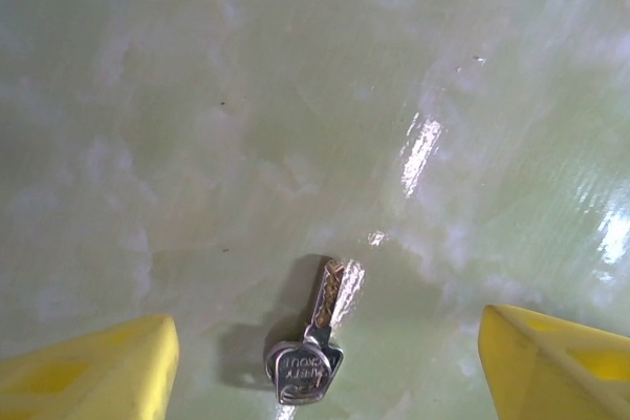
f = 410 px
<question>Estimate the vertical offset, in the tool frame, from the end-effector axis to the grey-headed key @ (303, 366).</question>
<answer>4.4 cm down</answer>
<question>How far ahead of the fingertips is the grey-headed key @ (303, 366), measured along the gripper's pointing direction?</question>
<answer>1 inch</answer>
